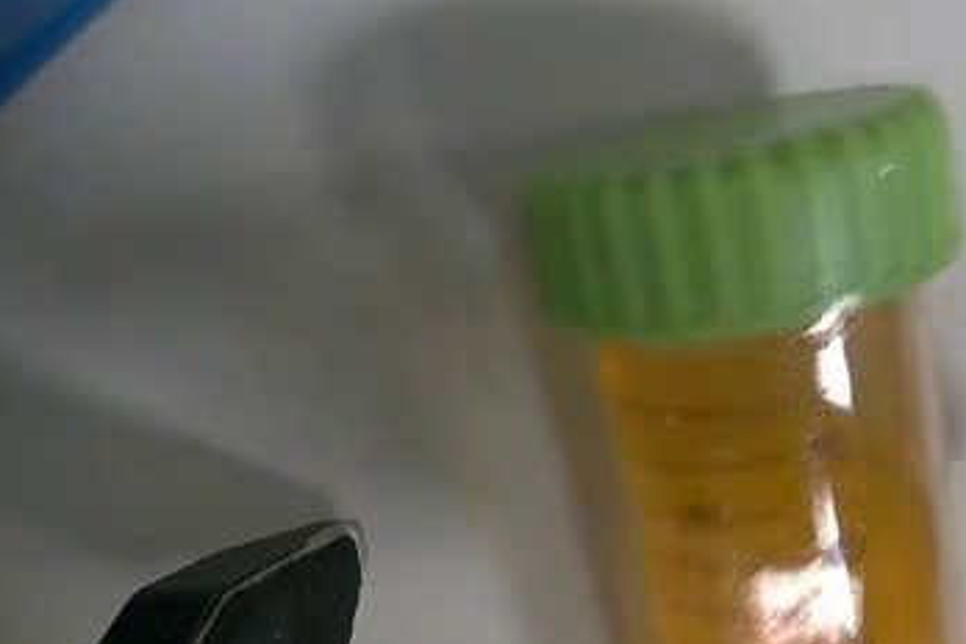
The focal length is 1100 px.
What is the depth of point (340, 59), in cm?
9.3
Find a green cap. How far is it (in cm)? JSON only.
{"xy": [734, 223], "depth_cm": 8.1}
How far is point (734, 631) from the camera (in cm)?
10.0
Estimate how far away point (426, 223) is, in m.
0.099
